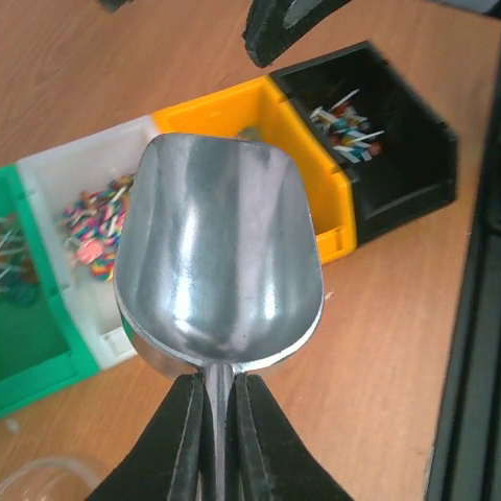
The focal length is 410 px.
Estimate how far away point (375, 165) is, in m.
0.44
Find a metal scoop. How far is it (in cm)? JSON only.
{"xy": [219, 282], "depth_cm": 12.2}
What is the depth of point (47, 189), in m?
0.36
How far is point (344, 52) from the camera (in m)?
0.41
